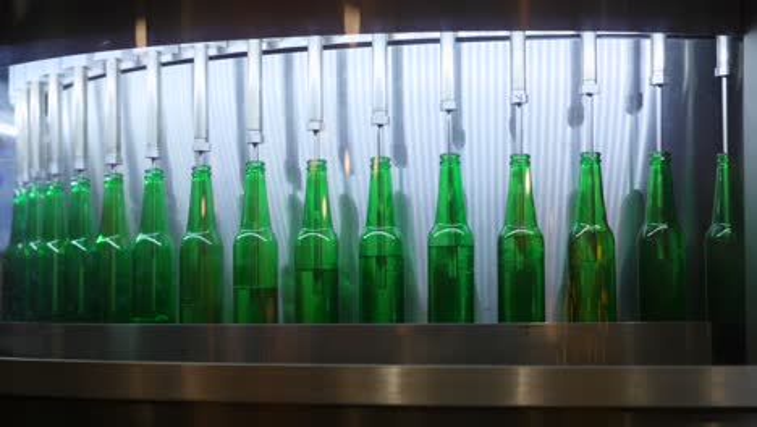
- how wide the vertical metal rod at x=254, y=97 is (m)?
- 0.020 m
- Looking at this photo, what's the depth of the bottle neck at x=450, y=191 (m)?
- 2.139 m
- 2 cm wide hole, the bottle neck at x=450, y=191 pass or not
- no
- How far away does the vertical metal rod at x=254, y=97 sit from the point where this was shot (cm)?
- 212.9 cm
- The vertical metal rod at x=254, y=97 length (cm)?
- 16.3 cm
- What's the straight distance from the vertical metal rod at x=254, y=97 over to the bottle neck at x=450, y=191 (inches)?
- 11.7 in
